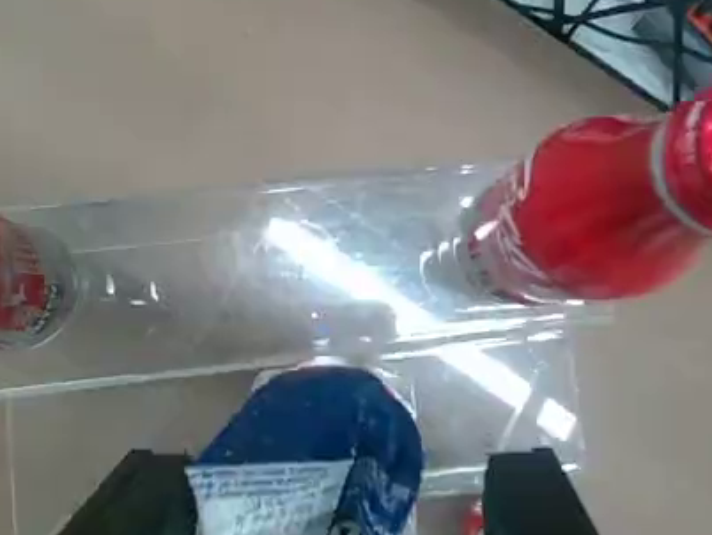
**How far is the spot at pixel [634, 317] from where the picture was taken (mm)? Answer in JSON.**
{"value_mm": 447}

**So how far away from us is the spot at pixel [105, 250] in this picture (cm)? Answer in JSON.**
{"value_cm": 28.3}

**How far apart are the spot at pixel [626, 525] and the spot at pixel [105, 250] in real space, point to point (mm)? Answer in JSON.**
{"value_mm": 364}

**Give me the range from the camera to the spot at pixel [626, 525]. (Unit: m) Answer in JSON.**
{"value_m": 0.440}

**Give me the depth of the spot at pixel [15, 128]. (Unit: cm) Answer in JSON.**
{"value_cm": 44.2}

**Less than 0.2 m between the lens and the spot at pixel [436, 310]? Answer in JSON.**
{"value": false}

